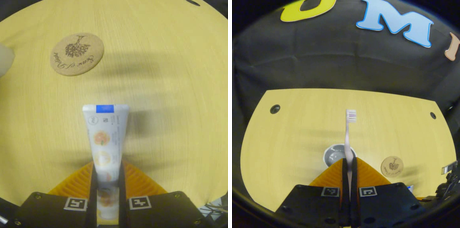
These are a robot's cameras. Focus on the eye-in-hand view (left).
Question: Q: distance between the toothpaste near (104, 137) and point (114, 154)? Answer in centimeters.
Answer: ~2.3 cm

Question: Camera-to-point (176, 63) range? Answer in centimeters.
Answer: ~16.6 cm

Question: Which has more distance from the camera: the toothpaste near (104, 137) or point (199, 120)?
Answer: point (199, 120)

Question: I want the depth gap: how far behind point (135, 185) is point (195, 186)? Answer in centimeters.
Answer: ~5.7 cm

